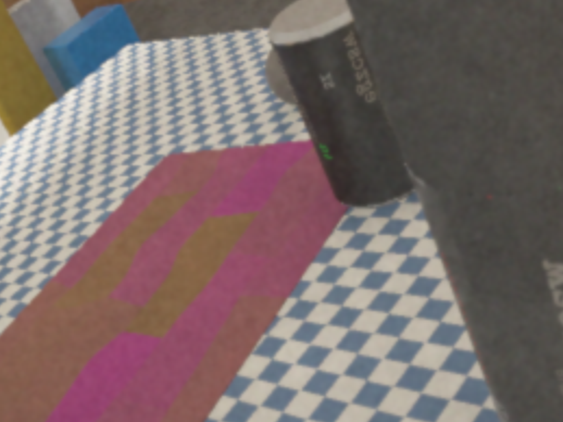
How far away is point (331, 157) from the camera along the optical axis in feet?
1.850

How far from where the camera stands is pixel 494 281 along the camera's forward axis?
27.8 cm

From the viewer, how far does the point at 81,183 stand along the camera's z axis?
79.6cm

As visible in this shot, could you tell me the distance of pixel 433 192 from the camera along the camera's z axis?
275 millimetres

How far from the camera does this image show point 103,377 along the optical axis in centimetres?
53.6
